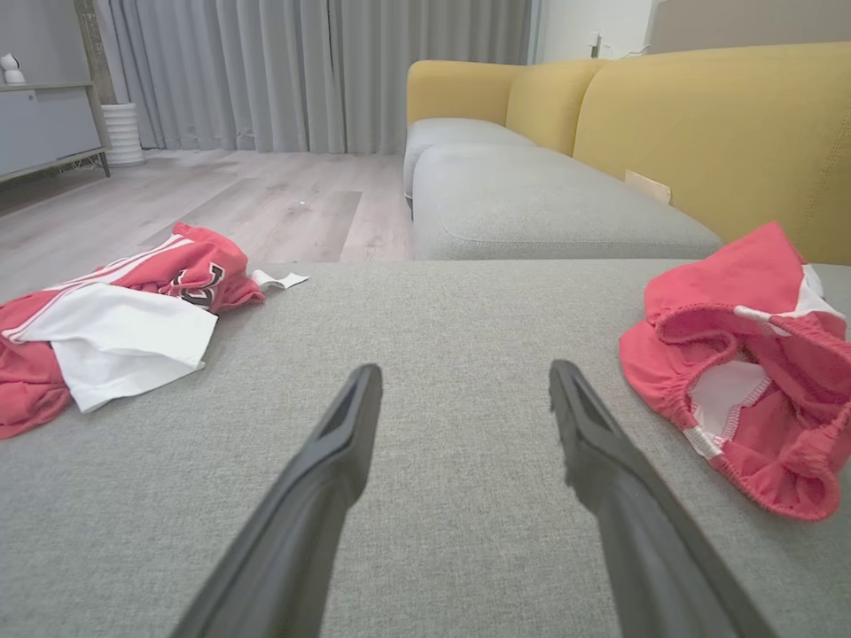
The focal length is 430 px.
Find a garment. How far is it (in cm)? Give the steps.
Position in the image: (765, 389)
Opposite edges: (688, 441), (841, 313)
Apparent size = √((841 - 688)² + (441 - 313)²) = 199 px
Physical size ≈ 11.6 cm
Distance = focal length · physical size / apparent size = 430 · 11.6 / 199 = 25.1 cm
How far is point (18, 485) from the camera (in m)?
0.218
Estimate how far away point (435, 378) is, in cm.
30.0
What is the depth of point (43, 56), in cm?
238.4
